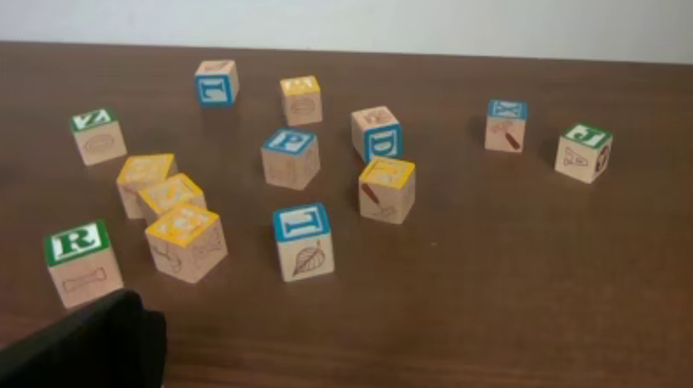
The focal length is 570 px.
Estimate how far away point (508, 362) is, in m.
0.287
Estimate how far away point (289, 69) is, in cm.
59.4
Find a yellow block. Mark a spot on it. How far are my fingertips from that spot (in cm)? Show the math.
Where the fingertips would meet: at (424, 327), depth ≈ 9.5 cm
Yellow block: at (389, 172), depth ≈ 37.6 cm
Forward = object depth - fingertip depth = 37.6 - 9.5 = 28.1 cm
Right of the fingertips ≈ -2.4 cm
Down from the fingertips ≈ 0.0 cm
Distance = √(forward² + right² + down²) = √(28.1² + (-2.4)² + 0.0²) = 28.2 cm
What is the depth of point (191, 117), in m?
0.500
